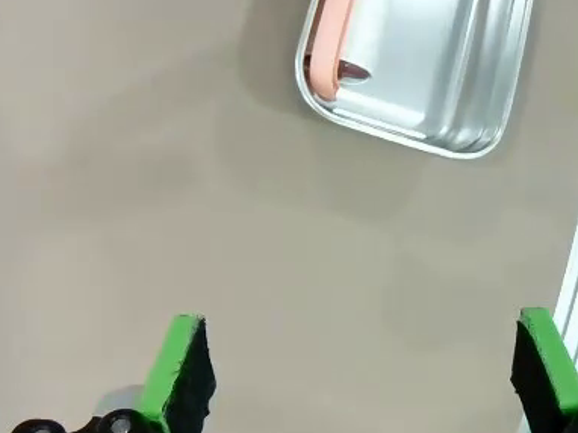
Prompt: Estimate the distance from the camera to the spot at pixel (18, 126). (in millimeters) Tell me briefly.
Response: Looks like 293mm.

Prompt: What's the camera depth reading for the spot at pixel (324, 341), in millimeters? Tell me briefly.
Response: Estimated at 343mm.

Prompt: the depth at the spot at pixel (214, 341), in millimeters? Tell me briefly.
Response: I'd say 329mm.

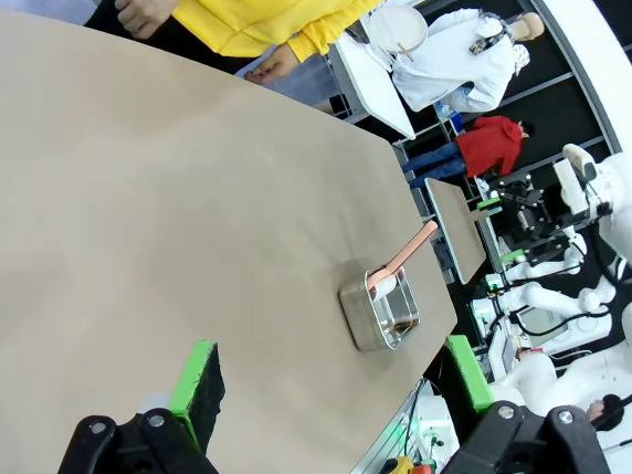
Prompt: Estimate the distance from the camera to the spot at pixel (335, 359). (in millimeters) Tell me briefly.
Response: Looks like 534mm.

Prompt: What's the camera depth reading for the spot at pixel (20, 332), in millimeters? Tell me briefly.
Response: Estimated at 222mm.

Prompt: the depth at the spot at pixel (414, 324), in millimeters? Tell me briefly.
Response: I'd say 688mm.

